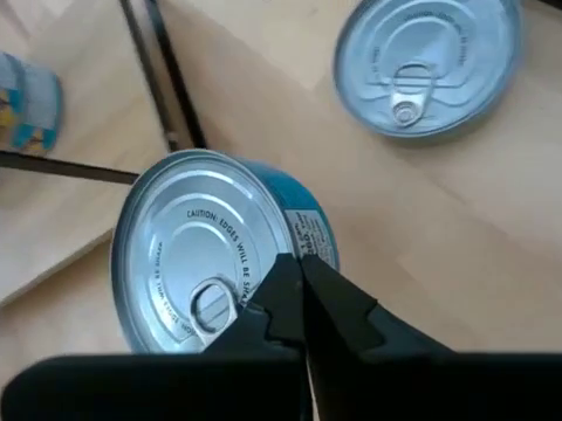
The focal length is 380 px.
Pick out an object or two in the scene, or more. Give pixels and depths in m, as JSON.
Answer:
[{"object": "teal-labelled silver tin", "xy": [210, 268], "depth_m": 0.128}]

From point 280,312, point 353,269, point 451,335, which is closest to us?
point 280,312

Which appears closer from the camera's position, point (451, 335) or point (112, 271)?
point (112, 271)

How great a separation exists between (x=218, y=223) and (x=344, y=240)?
12.5cm

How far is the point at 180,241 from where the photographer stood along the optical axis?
13.5 cm

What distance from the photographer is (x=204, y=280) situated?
0.130 meters

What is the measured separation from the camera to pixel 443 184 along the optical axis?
213 millimetres

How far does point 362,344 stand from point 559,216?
0.176m

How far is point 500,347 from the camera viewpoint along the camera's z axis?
7.73 inches

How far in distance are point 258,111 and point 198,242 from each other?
0.161m

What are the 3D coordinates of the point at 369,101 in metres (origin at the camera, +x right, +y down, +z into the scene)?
(0.046, -0.057, 0.203)

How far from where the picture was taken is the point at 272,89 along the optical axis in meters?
0.266

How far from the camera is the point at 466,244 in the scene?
0.206 m

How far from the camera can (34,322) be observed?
37.5 cm

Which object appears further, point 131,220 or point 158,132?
point 158,132

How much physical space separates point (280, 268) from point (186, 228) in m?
0.050

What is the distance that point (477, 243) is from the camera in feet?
0.668

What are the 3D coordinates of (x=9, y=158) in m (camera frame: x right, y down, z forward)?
(-0.109, -0.021, 0.147)
